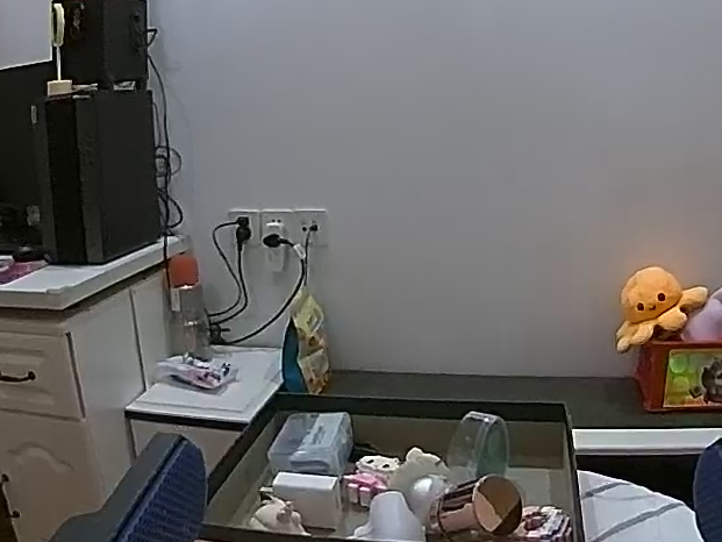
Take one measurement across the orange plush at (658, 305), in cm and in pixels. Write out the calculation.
Actual size ~ 15.3 cm
Opposite edges: (642, 343), (673, 275)
Size in the image = sqrt((673 - 642)**2 + (343 - 275)**2) = 75 px
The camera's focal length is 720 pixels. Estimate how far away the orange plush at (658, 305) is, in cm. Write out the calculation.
Depth = focal length * actual size / size in the image = 720 * 15.3 / 75 = 146.9 cm
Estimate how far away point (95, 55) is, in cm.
132.5
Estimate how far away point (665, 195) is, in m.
1.521
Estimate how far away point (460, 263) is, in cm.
160.0
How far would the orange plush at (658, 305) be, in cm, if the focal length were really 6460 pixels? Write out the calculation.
Depth = focal length * actual size / size in the image = 6460 * 15.3 / 75 = 1317.8 cm
